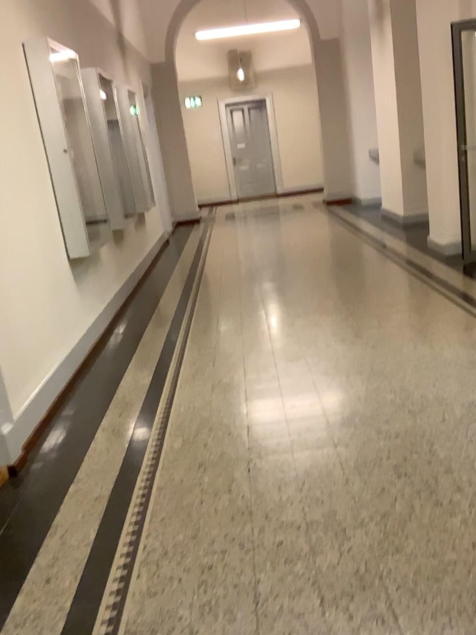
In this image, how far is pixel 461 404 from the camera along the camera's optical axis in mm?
3692

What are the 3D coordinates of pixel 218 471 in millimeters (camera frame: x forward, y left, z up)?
(3318, 84, -678)

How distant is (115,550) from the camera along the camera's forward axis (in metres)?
2.76

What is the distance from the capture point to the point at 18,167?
479 centimetres

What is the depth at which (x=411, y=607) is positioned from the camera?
2162mm

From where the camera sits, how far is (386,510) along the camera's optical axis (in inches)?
108

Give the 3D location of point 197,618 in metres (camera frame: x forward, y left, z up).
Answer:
(2.26, 0.12, -0.91)

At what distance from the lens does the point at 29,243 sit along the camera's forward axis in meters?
4.76

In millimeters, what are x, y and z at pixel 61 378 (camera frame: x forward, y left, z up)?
(4636, 1066, -374)

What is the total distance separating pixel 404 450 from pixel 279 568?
3.32 ft

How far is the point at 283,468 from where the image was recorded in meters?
3.26

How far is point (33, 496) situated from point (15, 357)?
1114 millimetres

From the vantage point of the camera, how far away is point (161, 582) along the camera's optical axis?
2.49m

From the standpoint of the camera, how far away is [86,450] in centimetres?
378
